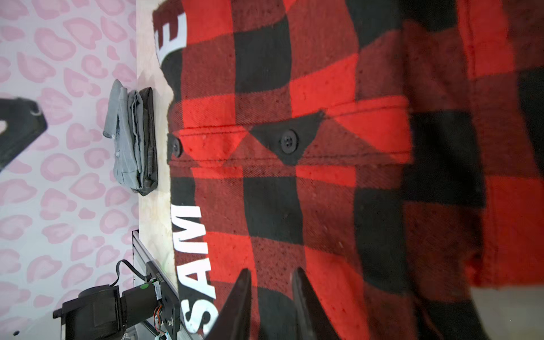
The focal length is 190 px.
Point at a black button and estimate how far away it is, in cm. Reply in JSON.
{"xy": [289, 139], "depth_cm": 10.0}
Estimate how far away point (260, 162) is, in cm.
11.4
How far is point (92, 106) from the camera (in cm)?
55.8
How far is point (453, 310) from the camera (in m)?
0.071
